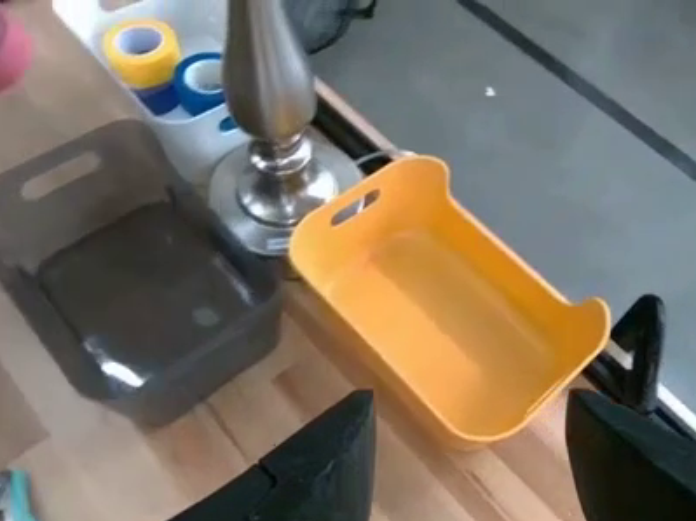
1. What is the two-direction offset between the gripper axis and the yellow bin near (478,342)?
In the tool frame, pointing the fingers straight at the yellow bin near (478,342) calls for a shift of 3 cm to the right and 12 cm down.
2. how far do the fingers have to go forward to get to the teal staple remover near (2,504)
The teal staple remover near (2,504): 19 cm.
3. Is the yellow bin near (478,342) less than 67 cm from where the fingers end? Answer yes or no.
Yes
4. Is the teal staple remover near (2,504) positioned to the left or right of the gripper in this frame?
Should be left.
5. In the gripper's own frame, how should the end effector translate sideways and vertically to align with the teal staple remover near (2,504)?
Shift 27 cm to the left and 18 cm down.
